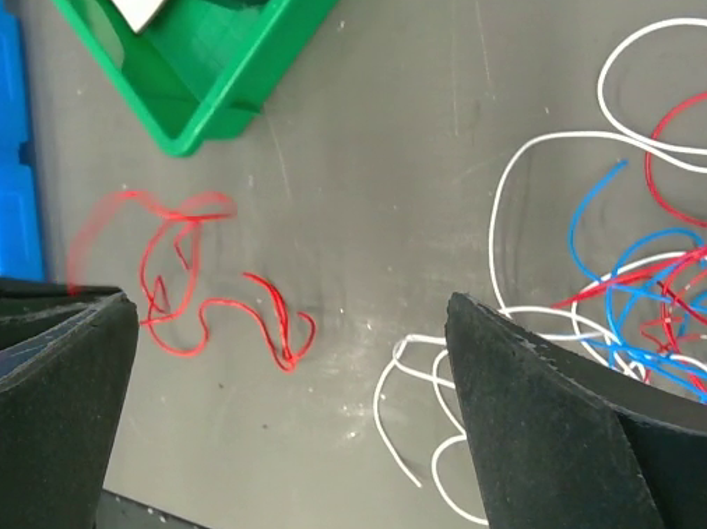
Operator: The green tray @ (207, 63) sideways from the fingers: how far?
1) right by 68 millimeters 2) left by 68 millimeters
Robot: 2) left by 68 millimeters
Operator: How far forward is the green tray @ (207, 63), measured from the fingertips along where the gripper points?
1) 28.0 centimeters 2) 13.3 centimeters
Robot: 1) 28.0 centimeters
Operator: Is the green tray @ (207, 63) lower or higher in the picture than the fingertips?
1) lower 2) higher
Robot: 2) higher
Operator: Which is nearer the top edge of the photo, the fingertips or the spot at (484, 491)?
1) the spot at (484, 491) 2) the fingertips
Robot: 2) the fingertips
